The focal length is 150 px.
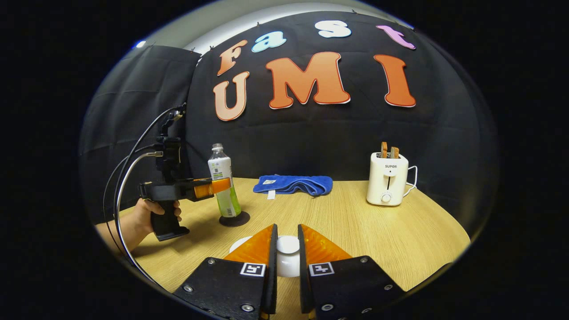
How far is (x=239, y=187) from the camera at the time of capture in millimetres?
643

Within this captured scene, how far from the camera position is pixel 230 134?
71.4cm

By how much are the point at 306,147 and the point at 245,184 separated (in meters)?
0.36

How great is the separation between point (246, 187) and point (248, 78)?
0.64 meters

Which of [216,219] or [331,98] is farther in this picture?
[331,98]

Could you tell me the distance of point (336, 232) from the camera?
10.57 inches

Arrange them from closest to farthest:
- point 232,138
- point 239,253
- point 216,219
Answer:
point 239,253 → point 216,219 → point 232,138

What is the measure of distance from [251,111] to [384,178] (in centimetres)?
63.6

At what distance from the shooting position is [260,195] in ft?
1.76

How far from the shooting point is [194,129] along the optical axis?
818 mm

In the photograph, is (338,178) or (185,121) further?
(185,121)

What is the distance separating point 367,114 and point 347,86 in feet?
0.48

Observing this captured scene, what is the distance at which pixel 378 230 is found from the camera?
23.4 cm

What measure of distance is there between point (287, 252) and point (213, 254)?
236mm

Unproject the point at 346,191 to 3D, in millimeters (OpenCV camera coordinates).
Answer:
(230, 117, 485)

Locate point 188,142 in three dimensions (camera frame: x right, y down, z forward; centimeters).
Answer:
(-72.1, -18.4, 85.9)

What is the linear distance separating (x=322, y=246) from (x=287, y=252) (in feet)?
0.10

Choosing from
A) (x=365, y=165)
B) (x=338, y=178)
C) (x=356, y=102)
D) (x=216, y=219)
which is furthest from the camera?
(x=338, y=178)

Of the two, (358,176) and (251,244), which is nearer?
(251,244)

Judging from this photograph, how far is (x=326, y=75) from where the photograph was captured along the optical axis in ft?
1.46

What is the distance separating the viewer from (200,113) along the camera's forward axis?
77.4cm

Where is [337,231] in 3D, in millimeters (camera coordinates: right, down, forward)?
(119, 175, 273)

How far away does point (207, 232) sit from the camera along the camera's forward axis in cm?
29.6
